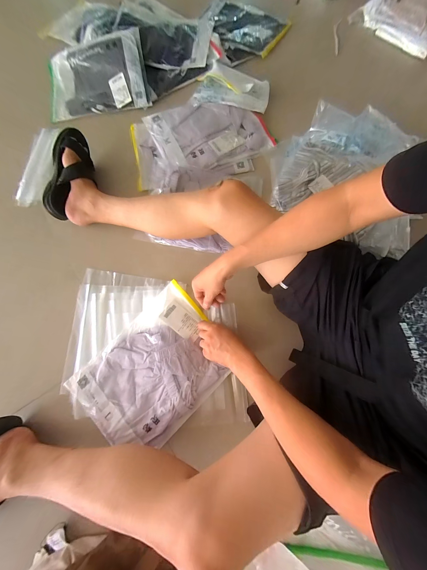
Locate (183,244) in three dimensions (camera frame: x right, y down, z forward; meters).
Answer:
(-0.094, -0.124, 0.638)

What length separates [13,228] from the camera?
2.259 feet

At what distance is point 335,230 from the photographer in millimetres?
368

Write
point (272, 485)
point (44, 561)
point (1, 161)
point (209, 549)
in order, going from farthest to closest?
point (1, 161)
point (44, 561)
point (272, 485)
point (209, 549)

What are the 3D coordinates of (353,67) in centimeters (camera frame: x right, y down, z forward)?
(69.2, -107.7, 102.2)

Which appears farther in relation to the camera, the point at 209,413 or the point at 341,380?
the point at 209,413

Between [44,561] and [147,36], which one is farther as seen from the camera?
[147,36]

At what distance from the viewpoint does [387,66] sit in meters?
1.04

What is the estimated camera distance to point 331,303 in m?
0.44

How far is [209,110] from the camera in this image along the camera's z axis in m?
0.73

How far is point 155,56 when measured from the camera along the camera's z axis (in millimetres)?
795

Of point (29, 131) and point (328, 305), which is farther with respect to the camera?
point (29, 131)

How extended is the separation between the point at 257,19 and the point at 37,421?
5.487 feet

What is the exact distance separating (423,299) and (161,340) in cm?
51.4

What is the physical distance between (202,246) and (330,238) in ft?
1.16

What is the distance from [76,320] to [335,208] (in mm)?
698

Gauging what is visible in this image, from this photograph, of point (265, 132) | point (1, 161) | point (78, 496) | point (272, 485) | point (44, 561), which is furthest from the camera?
point (1, 161)

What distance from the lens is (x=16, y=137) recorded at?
1.16 meters

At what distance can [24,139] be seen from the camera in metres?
1.18

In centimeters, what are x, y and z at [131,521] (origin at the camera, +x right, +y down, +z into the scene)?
(-14.5, 41.5, 36.3)

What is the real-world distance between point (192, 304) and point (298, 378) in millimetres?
321

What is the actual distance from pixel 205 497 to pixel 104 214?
70.1 centimetres

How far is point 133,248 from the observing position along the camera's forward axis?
0.65 m
